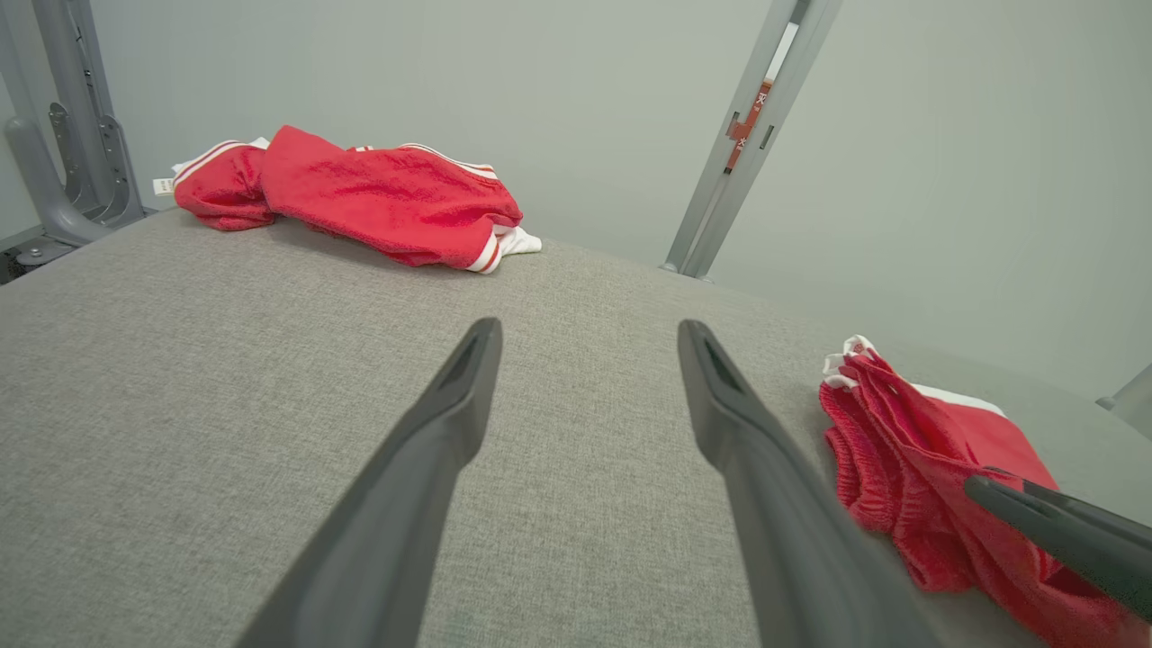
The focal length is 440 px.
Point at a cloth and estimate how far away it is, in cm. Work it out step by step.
Pixel: (421, 203)
Opposite edges: (187, 162), (518, 224)
Span in the image = √((518 - 187)² + (224 - 162)²) = 337 px
Actual span ≈ 25.9 cm
Distance = focal length × actual span / span in the image = 440 × 25.9 / 337 = 33.8 cm
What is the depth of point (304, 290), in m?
0.281
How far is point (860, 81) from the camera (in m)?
0.599
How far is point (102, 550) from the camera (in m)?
0.148
